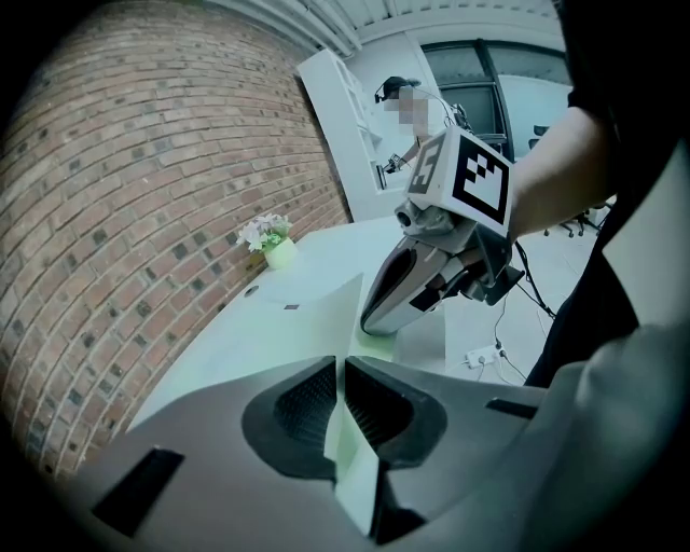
The estimated depth of the point at x=473, y=294 from the camera is 13.4 cm.
As the crow flies, the point at x=473, y=294 to the point at x=270, y=143 is 99.3 cm.
Depth comparison of the point at x=270, y=143 and the point at x=447, y=305: the farther is the point at x=447, y=305.
The point at x=209, y=228 and the point at x=447, y=305 sit about 131.8 cm from each other.
Measured from the camera, the farther of the point at x=209, y=228 and the point at x=370, y=163 is the point at x=370, y=163.
